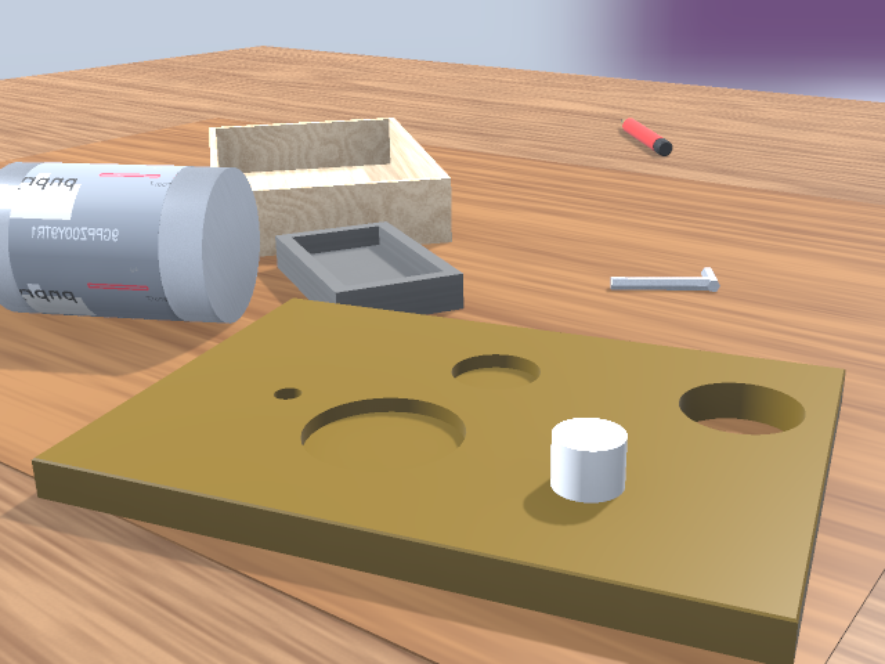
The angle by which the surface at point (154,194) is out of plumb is 54°.
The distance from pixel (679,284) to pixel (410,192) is 12.2 cm.
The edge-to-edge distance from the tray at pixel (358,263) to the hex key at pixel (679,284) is 5.8 cm.
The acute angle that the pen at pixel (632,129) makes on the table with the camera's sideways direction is 83°.
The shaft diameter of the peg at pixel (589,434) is 1.7 cm.
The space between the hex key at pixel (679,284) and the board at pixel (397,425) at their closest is 7.4 cm.
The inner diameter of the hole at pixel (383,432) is 4.2 cm.
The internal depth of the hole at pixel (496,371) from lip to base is 0.4 cm.
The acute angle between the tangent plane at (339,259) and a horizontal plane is 0°.
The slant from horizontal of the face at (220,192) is 90°.
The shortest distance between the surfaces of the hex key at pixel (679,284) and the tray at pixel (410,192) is 8.6 cm.
